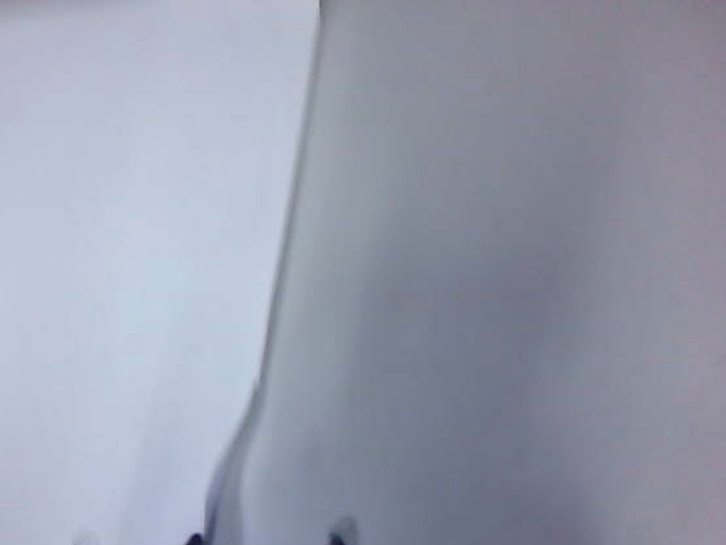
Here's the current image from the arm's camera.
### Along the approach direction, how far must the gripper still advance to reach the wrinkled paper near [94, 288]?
about 5.7 in

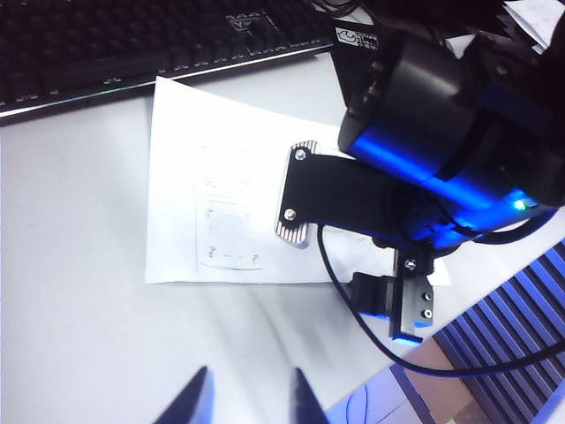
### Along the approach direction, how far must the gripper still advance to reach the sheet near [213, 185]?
about 10.5 in

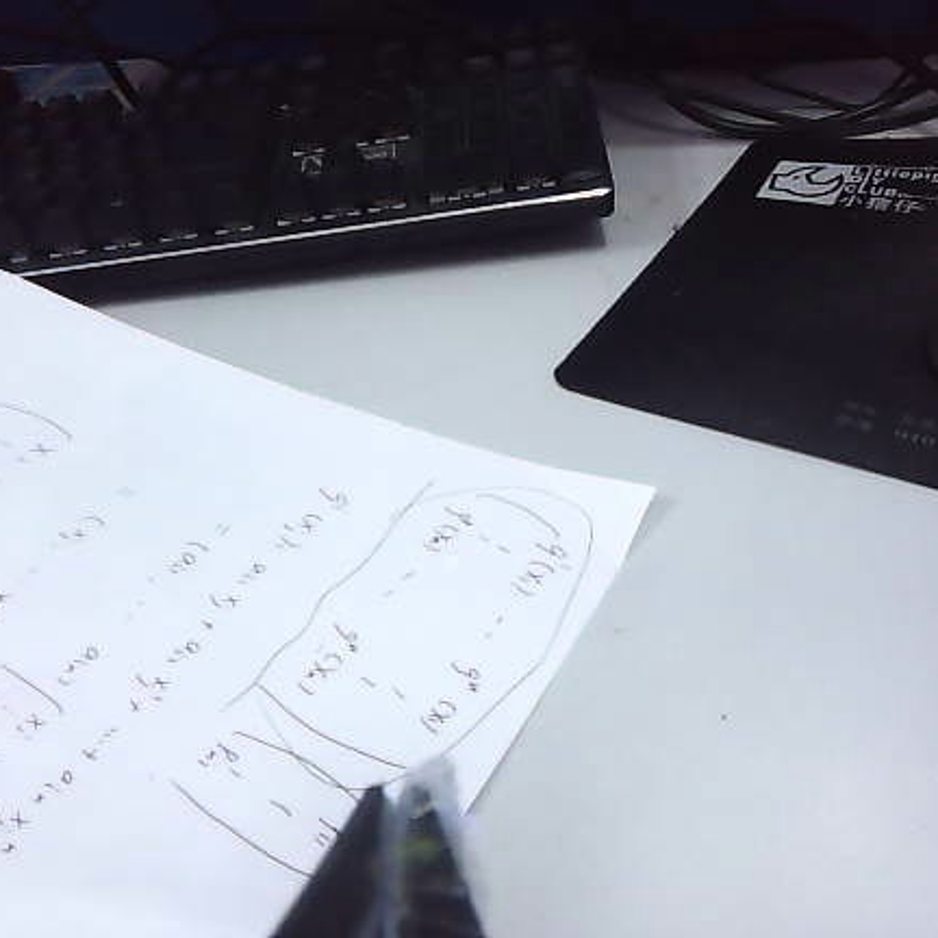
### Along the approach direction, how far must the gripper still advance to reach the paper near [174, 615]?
about 5.7 in

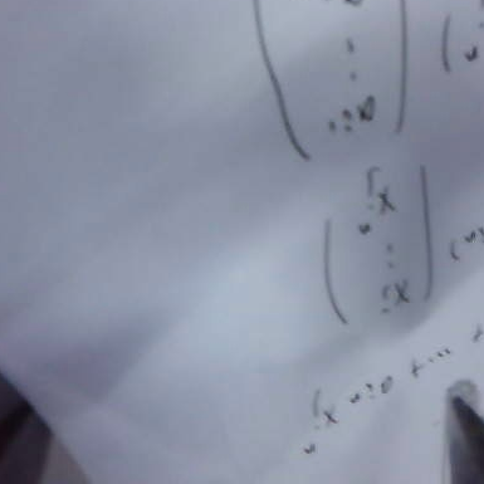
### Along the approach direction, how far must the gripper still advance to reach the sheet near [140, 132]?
about 0.4 in

